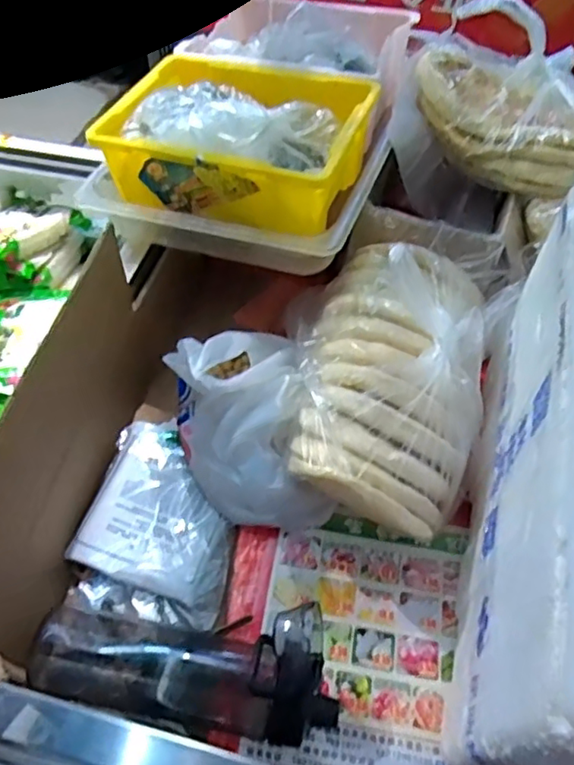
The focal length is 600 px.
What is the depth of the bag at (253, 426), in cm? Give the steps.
Opposite edges: (230, 330), (282, 530)
Real size ≈ 21.6 cm
Size in pixels = sqrt((282 - 230)^2 + (530 - 330)^2) = 207 px
Depth = focal length * real size / size in pixels = 600 * 21.6 / 207 = 62.6 cm
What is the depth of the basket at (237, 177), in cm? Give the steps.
Opposite edges: (90, 126), (363, 162)
Real size ≈ 32.1 cm
Size in pixels = sqrt((363 - 90)^2 + (162 - 126)^2) = 275 px
Depth = focal length * real size / size in pixels = 600 * 32.1 / 275 = 70.0 cm
